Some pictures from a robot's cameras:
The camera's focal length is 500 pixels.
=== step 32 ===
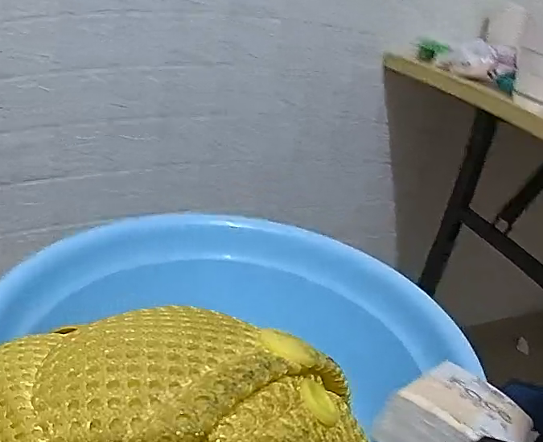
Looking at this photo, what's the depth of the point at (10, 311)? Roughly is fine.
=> 220mm
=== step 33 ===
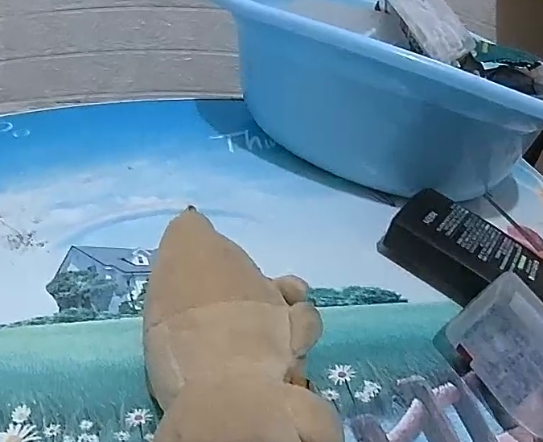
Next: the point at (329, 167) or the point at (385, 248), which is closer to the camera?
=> the point at (385, 248)
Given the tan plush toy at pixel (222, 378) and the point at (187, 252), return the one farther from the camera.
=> the point at (187, 252)
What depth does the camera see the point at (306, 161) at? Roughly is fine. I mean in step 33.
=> 301mm
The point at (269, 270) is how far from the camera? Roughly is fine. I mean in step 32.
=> 327mm
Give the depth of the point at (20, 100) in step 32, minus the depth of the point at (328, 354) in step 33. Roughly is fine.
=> 381mm
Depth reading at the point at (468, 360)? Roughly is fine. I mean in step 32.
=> 232mm
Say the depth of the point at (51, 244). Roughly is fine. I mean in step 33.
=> 205mm
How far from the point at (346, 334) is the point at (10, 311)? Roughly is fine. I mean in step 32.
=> 199mm
